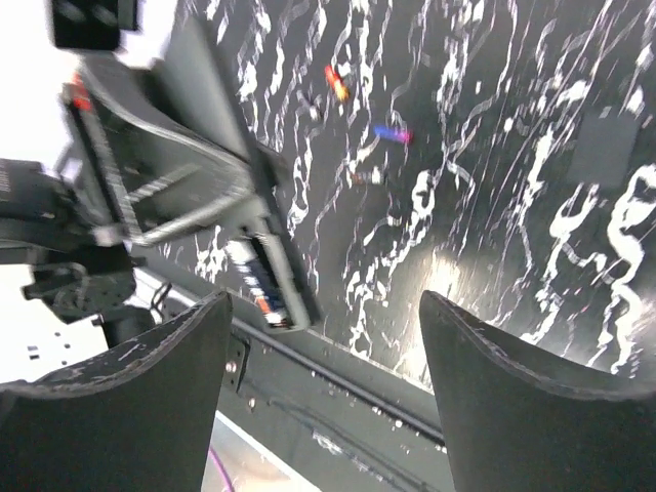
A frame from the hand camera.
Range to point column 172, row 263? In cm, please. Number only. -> 64.3
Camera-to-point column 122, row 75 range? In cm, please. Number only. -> 20.5
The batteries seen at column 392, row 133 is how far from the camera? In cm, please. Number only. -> 42.0
